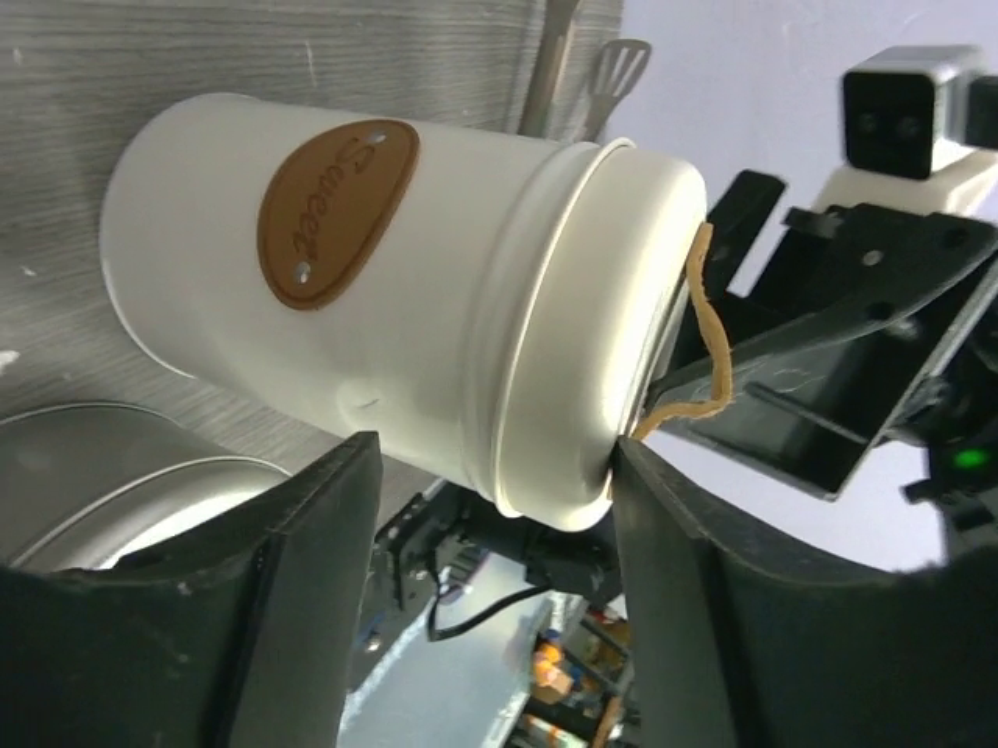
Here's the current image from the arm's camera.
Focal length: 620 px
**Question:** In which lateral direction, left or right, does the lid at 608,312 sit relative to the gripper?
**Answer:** right

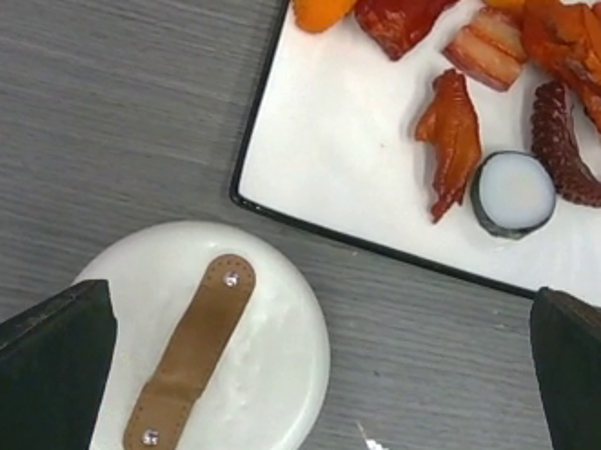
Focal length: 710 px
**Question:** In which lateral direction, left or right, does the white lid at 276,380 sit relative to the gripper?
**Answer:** left

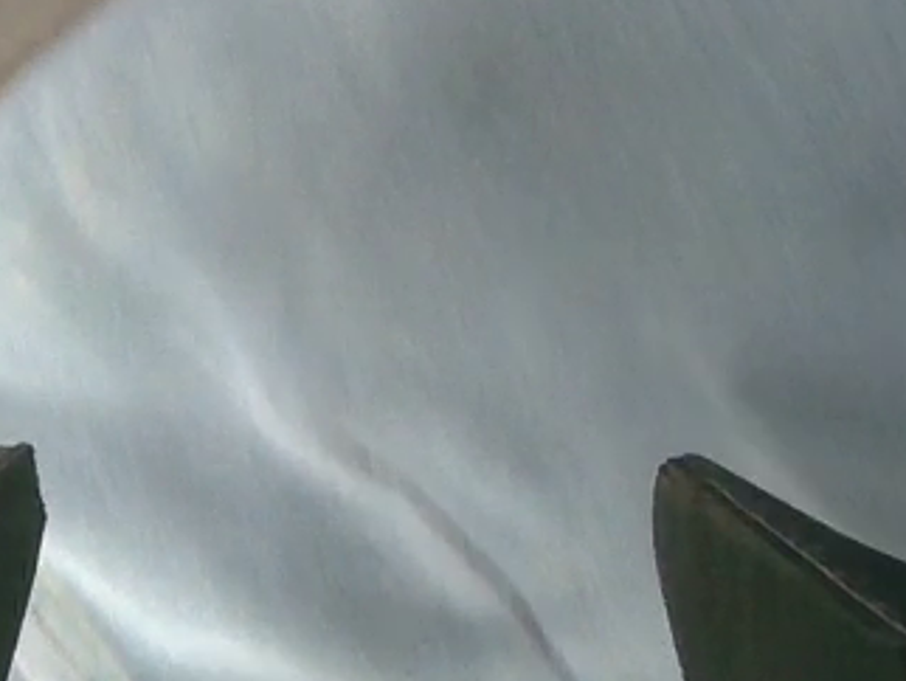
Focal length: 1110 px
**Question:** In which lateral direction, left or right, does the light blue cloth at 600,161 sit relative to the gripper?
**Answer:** right

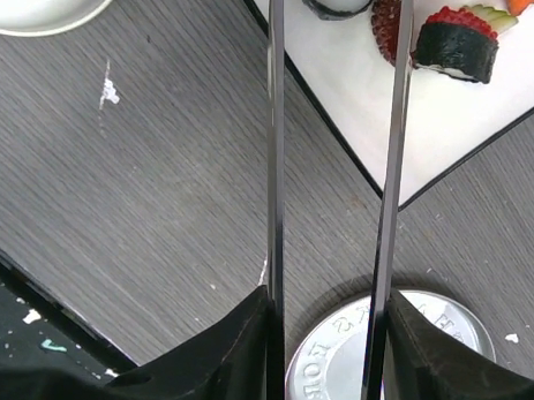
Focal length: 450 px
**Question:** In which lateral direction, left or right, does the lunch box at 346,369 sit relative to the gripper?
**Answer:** right

